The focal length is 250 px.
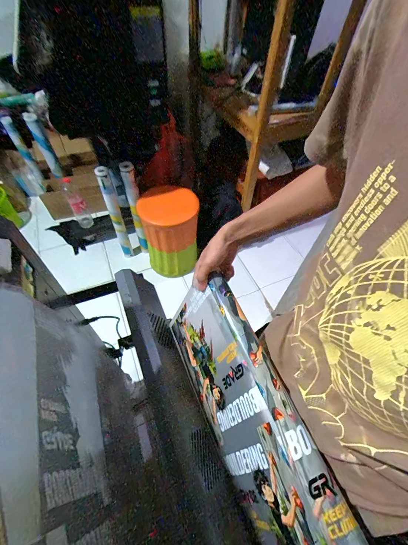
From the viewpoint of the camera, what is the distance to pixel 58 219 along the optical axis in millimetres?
1594

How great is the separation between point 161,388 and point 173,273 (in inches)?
35.99

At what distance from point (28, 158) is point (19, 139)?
0.14 m

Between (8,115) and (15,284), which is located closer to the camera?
(15,284)

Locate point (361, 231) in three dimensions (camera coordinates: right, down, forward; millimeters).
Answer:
(145, -38, 227)

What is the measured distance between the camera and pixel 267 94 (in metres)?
1.01

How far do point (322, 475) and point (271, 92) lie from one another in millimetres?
1226

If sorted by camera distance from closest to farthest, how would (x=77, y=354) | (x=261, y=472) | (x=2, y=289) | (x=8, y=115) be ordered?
(x=2, y=289) < (x=261, y=472) < (x=77, y=354) < (x=8, y=115)

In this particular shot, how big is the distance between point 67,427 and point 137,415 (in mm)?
189

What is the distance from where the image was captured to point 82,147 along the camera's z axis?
5.368 ft

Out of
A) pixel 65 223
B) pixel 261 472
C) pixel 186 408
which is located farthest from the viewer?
pixel 65 223

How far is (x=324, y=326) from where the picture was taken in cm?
29.3

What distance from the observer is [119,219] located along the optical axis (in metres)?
1.34

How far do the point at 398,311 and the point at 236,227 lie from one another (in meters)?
0.33

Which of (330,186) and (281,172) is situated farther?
(281,172)

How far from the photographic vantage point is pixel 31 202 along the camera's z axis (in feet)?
5.09

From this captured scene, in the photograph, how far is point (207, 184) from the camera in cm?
130.4

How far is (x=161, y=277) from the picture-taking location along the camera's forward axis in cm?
150.9

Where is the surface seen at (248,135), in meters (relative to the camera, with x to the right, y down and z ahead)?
(0.209, -0.642, 1.158)

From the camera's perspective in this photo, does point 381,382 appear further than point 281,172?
No

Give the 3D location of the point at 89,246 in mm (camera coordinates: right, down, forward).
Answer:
(-712, -163, 1539)

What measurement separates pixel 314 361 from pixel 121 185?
47.29 inches

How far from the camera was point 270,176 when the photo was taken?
130.7 cm
